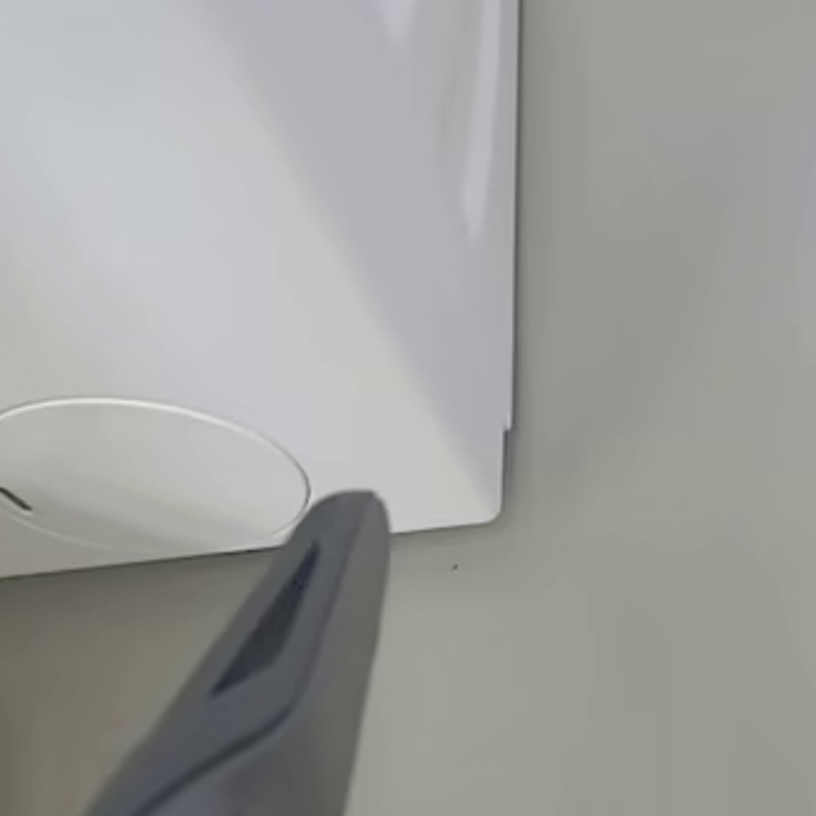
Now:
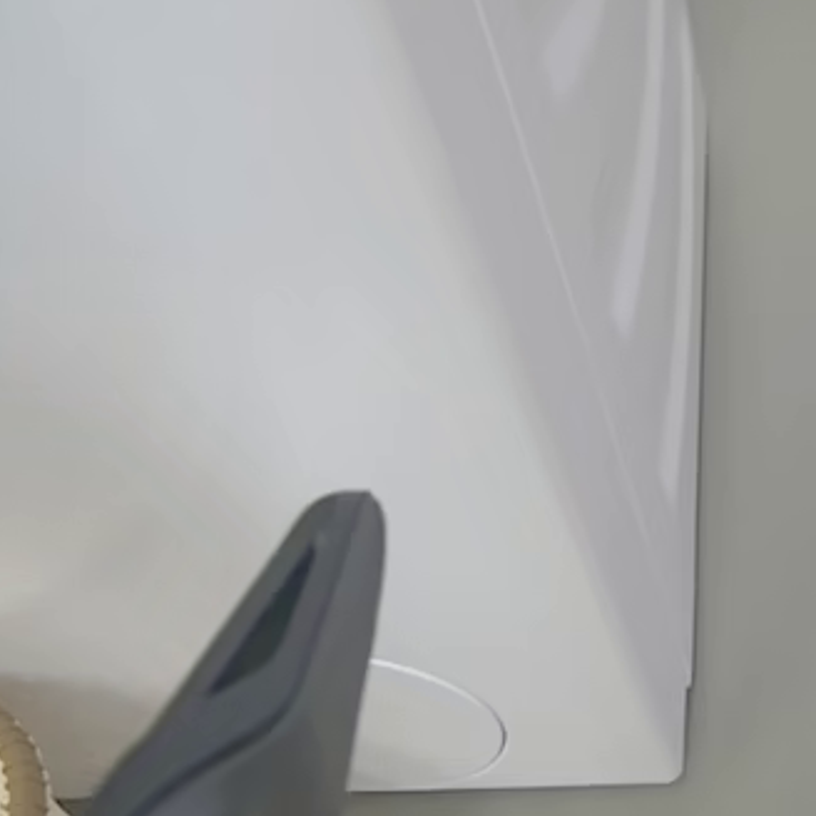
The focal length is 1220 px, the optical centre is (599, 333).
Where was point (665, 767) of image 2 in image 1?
[485, 508]
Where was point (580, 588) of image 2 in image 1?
[362, 311]
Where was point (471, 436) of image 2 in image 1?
[205, 131]
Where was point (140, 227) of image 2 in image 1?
out of view
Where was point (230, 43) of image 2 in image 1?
out of view
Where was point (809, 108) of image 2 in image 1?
out of view
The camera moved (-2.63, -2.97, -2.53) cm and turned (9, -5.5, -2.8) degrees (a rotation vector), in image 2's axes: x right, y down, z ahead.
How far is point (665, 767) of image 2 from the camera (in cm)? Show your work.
Same point in image 1: (485, 508)
Lens distortion: small
Without the rotation = (485, 508) rotated by (-9, 5.5, 2.8) degrees = (587, 705)
Parallax in x = 587 - 665 = -78 px
Pixels from centre = 587 - 599 = -12 px
Depth = (focal length * move right - pixels from centre * move ahead) / parallax = (1220 * (-2.63) - (-12) * (-2.53)) / (-78) = (-3208.6 - 30.36) / (-78) = -3238.96 / (-78) = 41.5 cm
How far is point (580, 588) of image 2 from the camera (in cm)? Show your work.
Same point in image 1: (362, 311)
Lens distortion: small
Without the rotation = (362, 311) rotated by (-9, 5.5, 2.8) degrees = (477, 494)
Parallax in x = 477 - 580 = -103 px
Pixels from centre = 477 - 599 = -122 px
Depth = (focal length * move right - pixels from centre * move ahead) / parallax = (1220 * (-2.63) - (-122) * (-2.53)) / (-103) = (-3208.6 - 308.66) / (-103) = -3517.26 / (-103) = 34.1 cm
